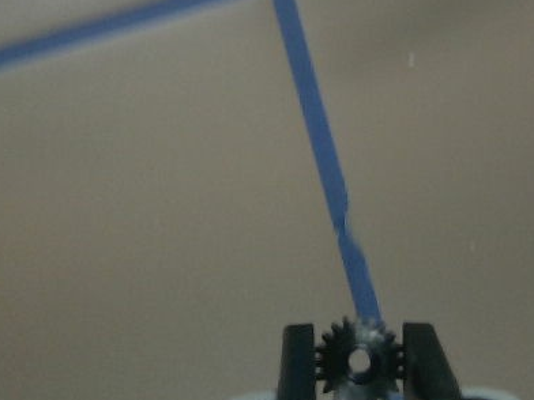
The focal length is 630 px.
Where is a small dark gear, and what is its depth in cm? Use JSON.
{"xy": [358, 378], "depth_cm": 13.7}
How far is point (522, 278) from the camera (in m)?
0.27
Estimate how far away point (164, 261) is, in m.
0.28
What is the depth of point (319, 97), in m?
0.28
